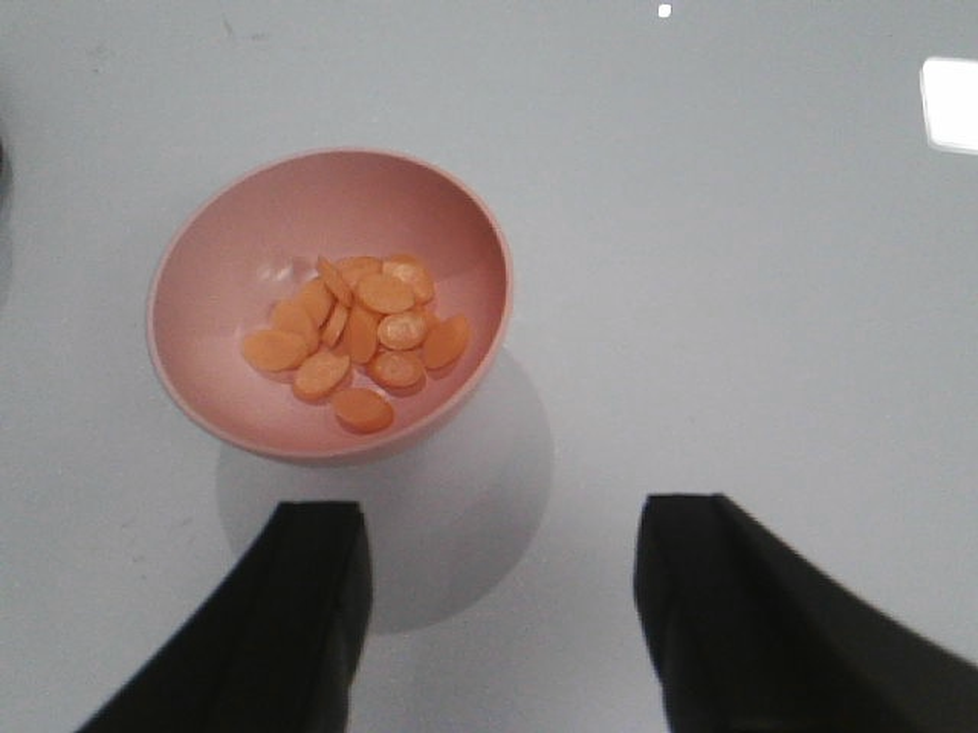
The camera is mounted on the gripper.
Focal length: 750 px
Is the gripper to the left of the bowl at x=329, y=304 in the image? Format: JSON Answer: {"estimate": false}
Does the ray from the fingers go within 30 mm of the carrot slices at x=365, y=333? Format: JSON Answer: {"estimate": false}
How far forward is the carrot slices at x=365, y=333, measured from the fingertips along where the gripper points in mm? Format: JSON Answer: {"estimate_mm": 198}
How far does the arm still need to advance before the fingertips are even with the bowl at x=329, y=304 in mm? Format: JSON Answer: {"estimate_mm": 214}
